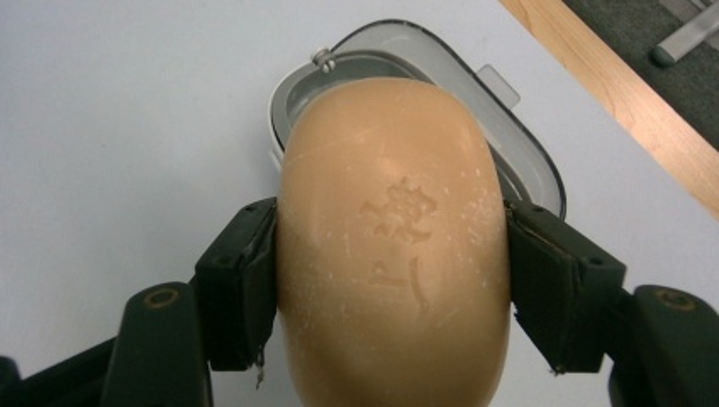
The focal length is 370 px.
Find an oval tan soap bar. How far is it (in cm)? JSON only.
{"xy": [392, 263], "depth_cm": 6.8}
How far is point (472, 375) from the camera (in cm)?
7.2
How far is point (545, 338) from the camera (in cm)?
7.3
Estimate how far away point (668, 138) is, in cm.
24.3
